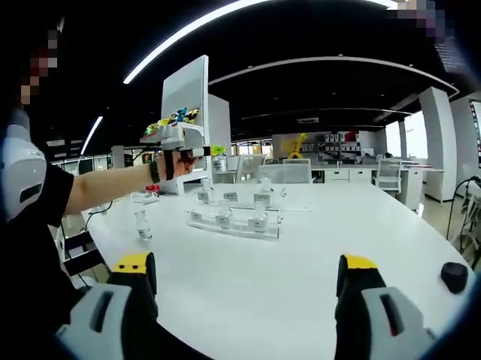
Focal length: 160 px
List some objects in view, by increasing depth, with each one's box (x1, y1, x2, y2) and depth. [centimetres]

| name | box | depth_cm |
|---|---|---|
| clear glass bottle | [135, 210, 152, 242] | 40.2 |
| clear glass bottle | [250, 202, 268, 232] | 43.0 |
| clear glass bottle | [260, 177, 274, 194] | 47.4 |
| clear glass bottle | [216, 202, 233, 229] | 47.5 |
| clear glass bottle | [198, 178, 214, 204] | 55.8 |
| white office chair | [256, 164, 312, 184] | 126.9 |
| white display shelf | [140, 122, 204, 143] | 128.3 |
| white office chair | [235, 154, 267, 183] | 178.4 |
| yellow robot arm | [288, 133, 307, 159] | 267.5 |
| white office chair | [227, 156, 240, 172] | 297.4 |

